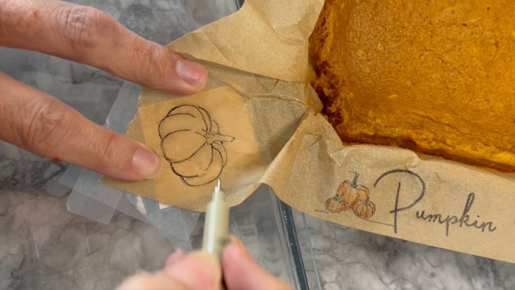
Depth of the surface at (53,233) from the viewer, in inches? 11.3 inches
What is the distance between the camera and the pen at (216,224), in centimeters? 21.1 centimeters
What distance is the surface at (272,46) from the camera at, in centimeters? 26.4 centimeters
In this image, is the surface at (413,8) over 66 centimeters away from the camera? no
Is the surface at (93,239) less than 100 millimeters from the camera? no
